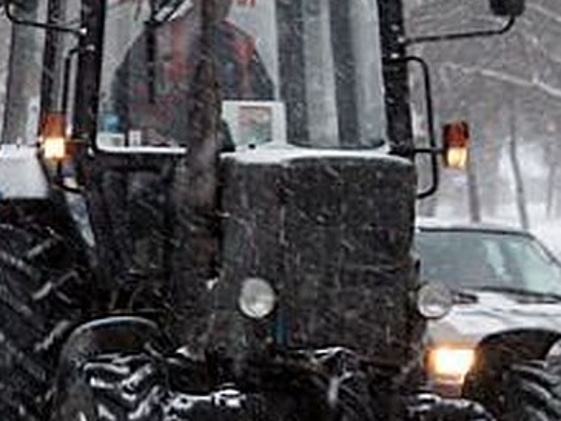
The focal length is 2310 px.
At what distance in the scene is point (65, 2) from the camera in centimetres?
945

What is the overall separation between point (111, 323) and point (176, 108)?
948 millimetres

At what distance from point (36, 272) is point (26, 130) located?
1111 mm

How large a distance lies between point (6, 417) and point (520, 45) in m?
32.1

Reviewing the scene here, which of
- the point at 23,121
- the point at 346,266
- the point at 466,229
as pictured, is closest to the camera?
the point at 346,266

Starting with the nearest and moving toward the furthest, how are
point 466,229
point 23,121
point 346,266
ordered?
point 346,266
point 23,121
point 466,229

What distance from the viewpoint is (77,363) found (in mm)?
8522

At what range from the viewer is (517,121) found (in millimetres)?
52950

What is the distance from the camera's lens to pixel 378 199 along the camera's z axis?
8.42m

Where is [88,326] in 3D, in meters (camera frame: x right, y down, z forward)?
(-0.71, 0.43, 8.60)

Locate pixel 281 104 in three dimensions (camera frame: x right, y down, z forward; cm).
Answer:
(0, -42, 915)

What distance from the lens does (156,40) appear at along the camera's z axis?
29.6 feet

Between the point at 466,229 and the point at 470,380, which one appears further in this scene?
the point at 466,229

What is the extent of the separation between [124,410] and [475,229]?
791cm

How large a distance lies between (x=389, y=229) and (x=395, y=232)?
0.03 meters

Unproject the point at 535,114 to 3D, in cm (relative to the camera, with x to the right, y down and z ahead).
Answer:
(537, -201, 4975)

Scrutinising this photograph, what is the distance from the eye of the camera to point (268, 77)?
361 inches

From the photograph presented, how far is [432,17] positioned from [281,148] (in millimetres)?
27638

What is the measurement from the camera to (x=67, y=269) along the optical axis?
9.11 meters

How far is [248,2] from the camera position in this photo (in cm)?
922

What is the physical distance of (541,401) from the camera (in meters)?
9.09

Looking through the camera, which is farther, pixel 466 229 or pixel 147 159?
pixel 466 229
